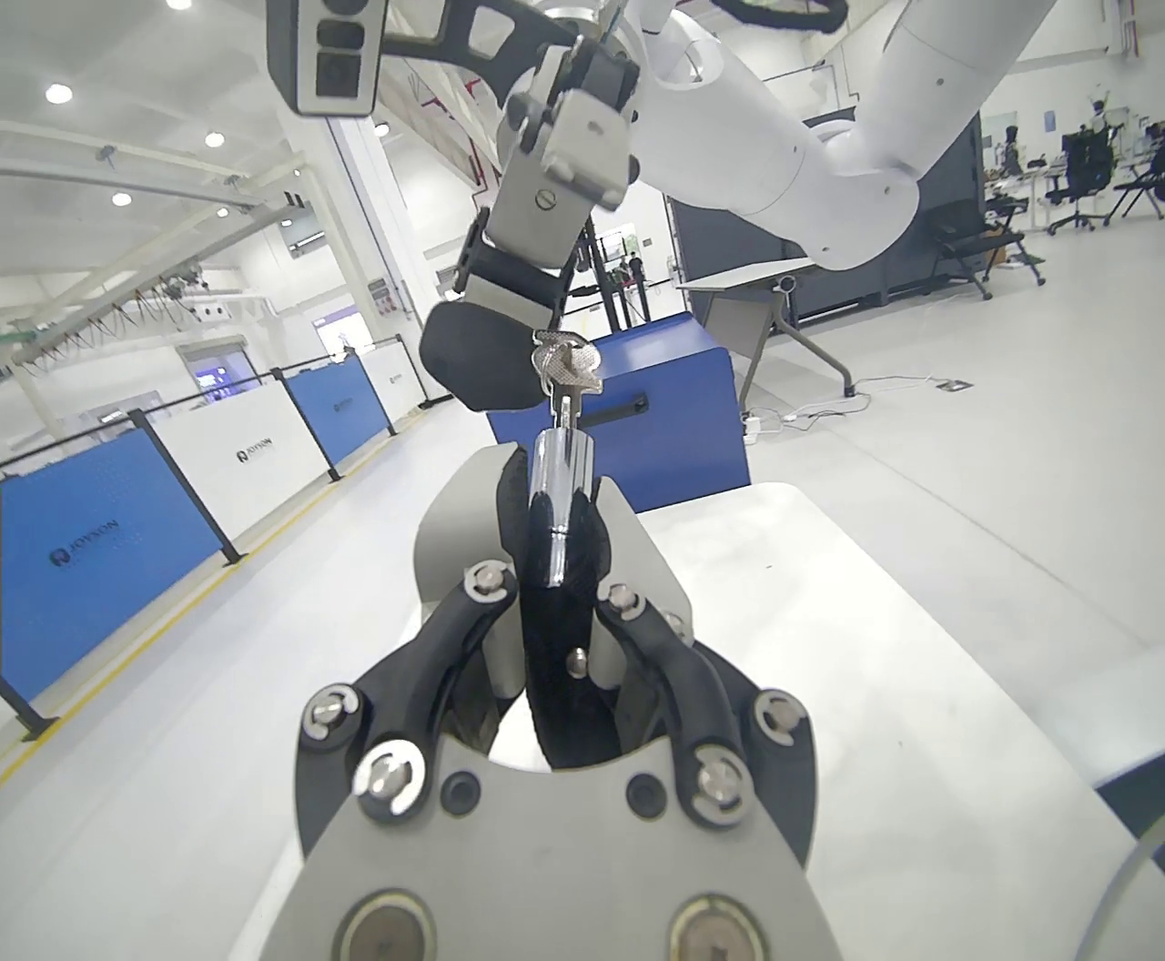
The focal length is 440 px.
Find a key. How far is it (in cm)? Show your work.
Position in the image: (571, 374)
Edges: (541, 384), (598, 365)
Apparent span = sqrt((598 - 541)^2 + (384 - 365)^2) = 60 px
Physical span ≈ 2.0 cm
Depth = focal length * physical span / apparent span = 440 * 2.0 / 60 = 14.7 cm
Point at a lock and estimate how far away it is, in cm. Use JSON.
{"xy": [559, 472], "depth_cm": 12.8}
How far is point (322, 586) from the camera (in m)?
2.250
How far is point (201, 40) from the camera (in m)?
3.010
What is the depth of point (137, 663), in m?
2.120
